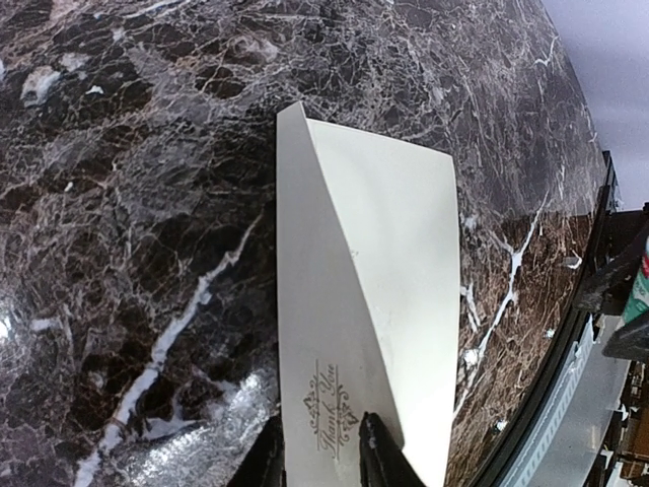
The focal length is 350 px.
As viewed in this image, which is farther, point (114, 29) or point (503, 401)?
point (503, 401)

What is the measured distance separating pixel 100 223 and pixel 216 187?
0.043 meters

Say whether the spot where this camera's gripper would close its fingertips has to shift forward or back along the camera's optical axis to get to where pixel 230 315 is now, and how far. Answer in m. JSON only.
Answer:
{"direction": "forward", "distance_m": 0.029}

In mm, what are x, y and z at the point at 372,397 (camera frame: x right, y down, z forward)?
(16, 44, 93)

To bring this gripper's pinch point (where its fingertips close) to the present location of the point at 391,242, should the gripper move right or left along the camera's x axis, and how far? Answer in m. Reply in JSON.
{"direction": "right", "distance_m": 0.033}

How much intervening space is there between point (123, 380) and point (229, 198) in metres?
0.075

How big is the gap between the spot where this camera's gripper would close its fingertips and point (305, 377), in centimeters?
2.7

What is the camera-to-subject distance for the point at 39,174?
0.288ft

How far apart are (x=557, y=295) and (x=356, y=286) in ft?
0.919

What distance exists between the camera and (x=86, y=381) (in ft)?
0.306

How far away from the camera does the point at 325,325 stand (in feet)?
0.362

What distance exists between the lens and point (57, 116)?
9.1cm

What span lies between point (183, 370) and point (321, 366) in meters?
0.049

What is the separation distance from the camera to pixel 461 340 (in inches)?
7.44

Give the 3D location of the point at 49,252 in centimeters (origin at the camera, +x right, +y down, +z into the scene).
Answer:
(-8.6, 0.2, 9.0)

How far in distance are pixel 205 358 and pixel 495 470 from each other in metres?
0.260

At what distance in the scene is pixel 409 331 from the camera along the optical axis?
0.163m

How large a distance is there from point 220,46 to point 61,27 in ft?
0.216

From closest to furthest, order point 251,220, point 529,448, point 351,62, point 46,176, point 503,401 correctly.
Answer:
point 46,176 < point 251,220 < point 351,62 < point 503,401 < point 529,448

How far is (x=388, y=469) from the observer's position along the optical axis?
0.208ft

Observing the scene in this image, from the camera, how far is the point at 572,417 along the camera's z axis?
0.318 metres

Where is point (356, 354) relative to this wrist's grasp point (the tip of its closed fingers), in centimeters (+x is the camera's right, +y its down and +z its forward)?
(1.0, -2.2, 0.7)

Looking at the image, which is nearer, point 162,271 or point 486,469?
point 162,271

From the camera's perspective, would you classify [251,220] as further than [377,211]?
No

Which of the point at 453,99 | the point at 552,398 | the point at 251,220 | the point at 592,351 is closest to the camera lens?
the point at 251,220

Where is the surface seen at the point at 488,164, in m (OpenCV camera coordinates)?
(0.117, -0.054, 0.212)

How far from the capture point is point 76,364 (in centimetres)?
9.2
